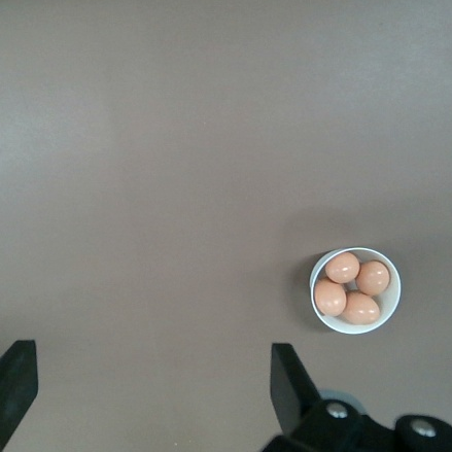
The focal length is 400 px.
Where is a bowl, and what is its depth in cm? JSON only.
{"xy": [388, 298], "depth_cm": 52.9}
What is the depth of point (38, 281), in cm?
57.5
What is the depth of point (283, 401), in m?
0.128
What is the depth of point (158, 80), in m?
0.536
